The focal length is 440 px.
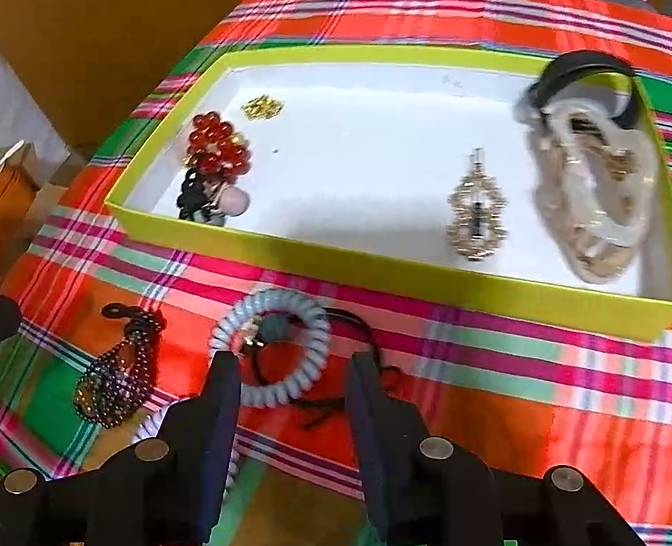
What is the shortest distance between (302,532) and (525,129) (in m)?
0.232

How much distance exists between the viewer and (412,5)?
1.100 ft

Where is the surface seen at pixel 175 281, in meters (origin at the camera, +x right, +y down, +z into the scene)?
(-0.082, 0.005, 0.216)

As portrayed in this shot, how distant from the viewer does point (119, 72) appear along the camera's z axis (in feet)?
2.775

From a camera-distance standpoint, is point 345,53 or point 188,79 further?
point 188,79

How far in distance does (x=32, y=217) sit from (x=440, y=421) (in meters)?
0.883

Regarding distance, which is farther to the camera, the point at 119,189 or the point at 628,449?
the point at 119,189

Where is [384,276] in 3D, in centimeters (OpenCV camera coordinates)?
(2.0, 0.1, 17.7)

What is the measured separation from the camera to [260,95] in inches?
11.26

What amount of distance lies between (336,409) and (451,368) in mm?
48

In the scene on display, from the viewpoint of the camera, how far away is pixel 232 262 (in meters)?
0.220

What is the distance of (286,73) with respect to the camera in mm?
280

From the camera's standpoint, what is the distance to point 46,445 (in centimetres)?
17.6

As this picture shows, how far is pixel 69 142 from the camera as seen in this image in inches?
42.33

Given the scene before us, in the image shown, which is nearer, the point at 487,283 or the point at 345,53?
the point at 487,283

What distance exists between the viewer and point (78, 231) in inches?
10.07

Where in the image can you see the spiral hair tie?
(275, 356)

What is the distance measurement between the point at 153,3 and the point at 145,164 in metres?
0.690
